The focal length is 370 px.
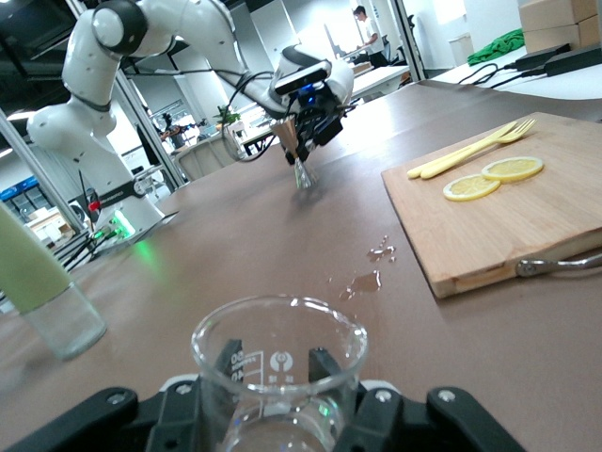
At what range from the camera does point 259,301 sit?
0.522 feet

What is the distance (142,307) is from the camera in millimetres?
547

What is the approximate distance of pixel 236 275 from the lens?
0.506 m

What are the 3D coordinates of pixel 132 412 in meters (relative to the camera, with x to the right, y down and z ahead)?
(-0.049, 0.053, 0.104)

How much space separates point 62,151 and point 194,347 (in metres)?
0.938

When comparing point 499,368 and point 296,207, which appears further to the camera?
point 296,207

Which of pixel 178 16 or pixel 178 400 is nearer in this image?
pixel 178 400

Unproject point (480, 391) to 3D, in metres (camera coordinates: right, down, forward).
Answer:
(0.101, 0.093, 0.206)

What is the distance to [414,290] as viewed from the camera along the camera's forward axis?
1.023 ft

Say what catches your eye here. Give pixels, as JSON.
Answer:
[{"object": "small clear glass beaker", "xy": [279, 363]}]

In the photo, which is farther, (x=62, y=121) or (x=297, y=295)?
(x=62, y=121)

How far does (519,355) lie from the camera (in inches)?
8.45

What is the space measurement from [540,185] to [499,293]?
0.143 m

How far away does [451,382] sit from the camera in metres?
0.218

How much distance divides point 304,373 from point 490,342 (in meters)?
0.142

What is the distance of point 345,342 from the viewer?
143 millimetres

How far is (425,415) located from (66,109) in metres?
0.995

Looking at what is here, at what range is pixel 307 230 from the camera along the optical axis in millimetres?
545
